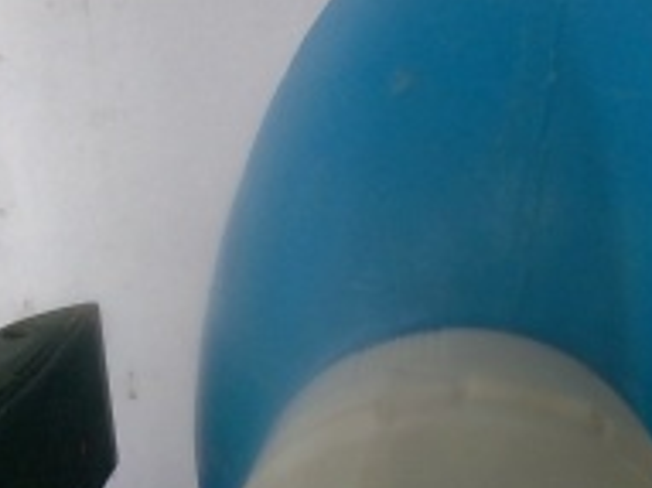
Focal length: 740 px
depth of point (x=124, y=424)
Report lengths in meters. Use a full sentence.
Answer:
Point (x=124, y=424) is at a depth of 0.264 meters.
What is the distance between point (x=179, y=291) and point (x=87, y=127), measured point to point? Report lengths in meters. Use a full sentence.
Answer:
A straight line from point (x=179, y=291) to point (x=87, y=127) would be 0.060 meters long.
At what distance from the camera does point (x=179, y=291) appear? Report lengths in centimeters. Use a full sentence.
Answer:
Measured from the camera, point (x=179, y=291) is 25.2 centimeters away.
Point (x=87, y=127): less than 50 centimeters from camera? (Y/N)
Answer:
Y
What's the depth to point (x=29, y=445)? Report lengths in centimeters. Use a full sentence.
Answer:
The range from the camera to point (x=29, y=445) is 7.6 centimeters.
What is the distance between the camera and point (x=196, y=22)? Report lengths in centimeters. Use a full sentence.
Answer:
The z-distance from the camera to point (x=196, y=22) is 23.5 centimeters.
